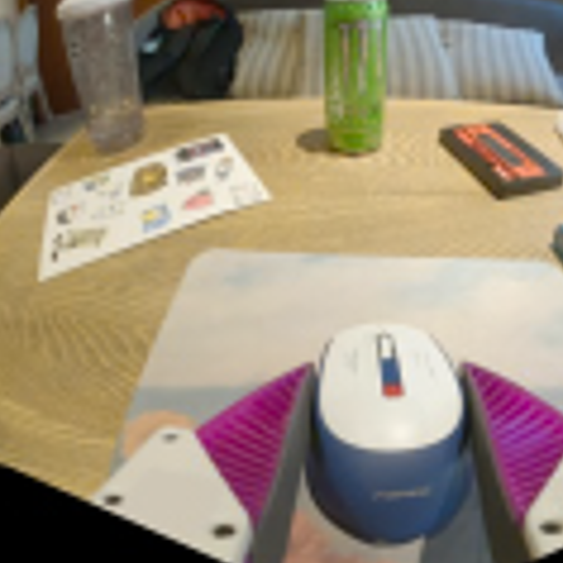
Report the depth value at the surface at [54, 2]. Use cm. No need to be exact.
240
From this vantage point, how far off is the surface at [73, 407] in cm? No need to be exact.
22
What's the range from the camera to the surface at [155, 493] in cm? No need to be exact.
8
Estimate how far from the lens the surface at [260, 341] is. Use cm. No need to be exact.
25
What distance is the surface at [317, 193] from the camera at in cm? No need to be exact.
35
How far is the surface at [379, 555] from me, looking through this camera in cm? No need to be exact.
15
